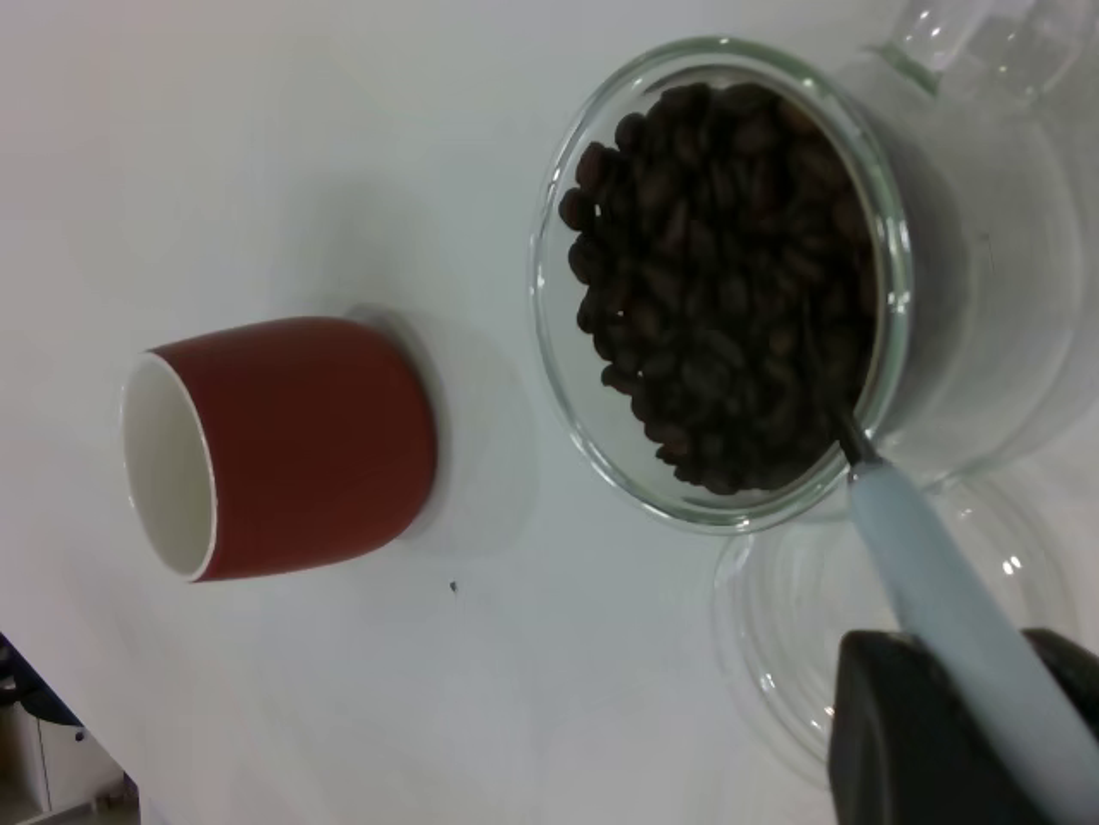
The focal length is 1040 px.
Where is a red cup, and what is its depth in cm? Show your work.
Pixel: (280, 437)
Endpoints: (128, 471), (431, 421)
Span in the image = sqrt((431 - 128)^2 + (471 - 421)^2) = 307 px
Physical span ≈ 11.2 cm
Distance = focal length * physical span / span in the image = 1040 * 11.2 / 307 = 37.9 cm
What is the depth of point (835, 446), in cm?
18.5
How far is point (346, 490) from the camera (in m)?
0.363
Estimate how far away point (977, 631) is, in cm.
12.2
